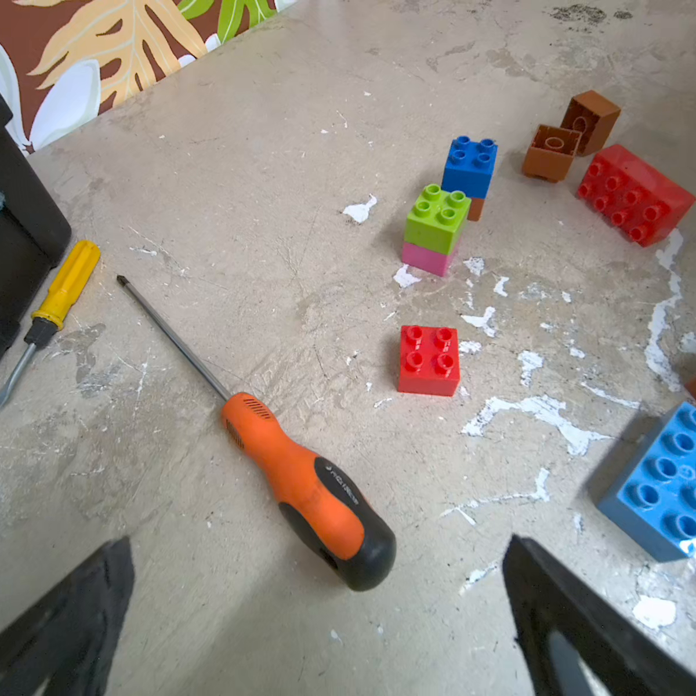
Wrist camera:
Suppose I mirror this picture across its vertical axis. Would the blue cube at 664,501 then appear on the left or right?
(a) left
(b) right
(a)
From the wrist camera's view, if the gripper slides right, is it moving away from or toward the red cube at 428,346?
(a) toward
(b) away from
(a)
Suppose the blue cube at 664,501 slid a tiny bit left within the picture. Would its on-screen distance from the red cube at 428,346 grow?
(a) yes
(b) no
(b)
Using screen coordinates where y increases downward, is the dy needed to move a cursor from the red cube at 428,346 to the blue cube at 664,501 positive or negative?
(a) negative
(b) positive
(b)
